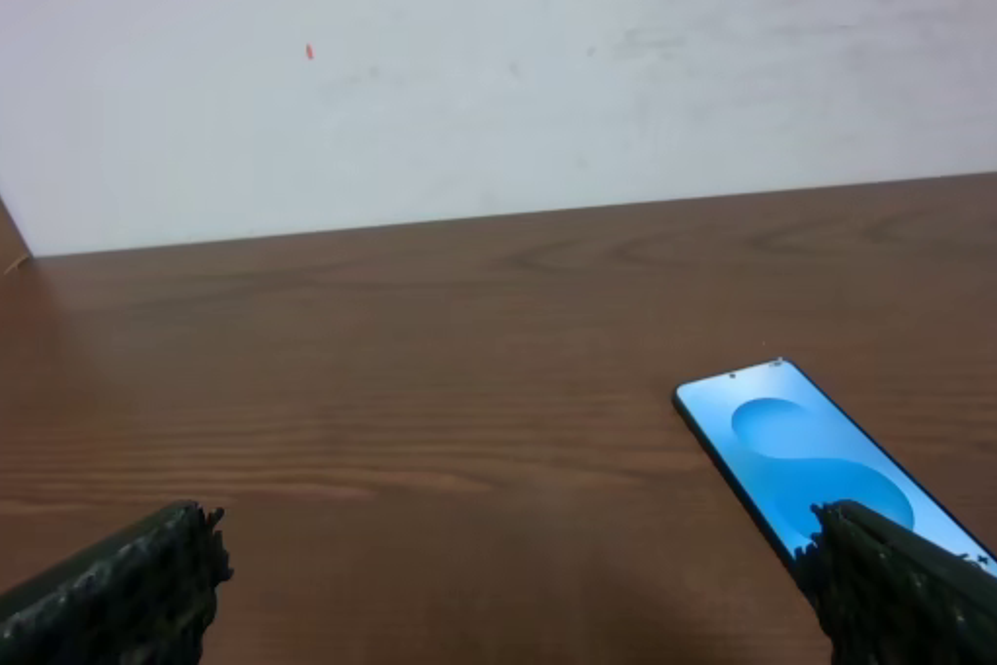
Forward distance along the gripper's pointing direction, fingertips to the phone?
a) 17.3 centimetres b) 60.7 centimetres c) 32.4 centimetres d) 9.3 centimetres
a) 17.3 centimetres
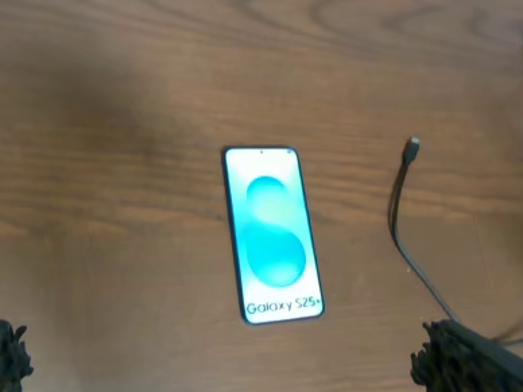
Forward distance along the gripper's pointing direction, fingertips to the phone?
a) 51.6 centimetres b) 27.3 centimetres
b) 27.3 centimetres
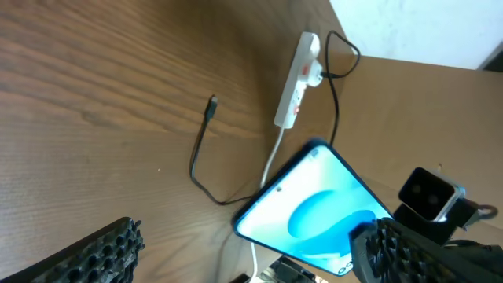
Forward distance along the gripper's pointing direction, fingertips to the phone at (299, 217)?
a) 5.3 centimetres b) 9.5 centimetres c) 2.9 centimetres
a) 5.3 centimetres
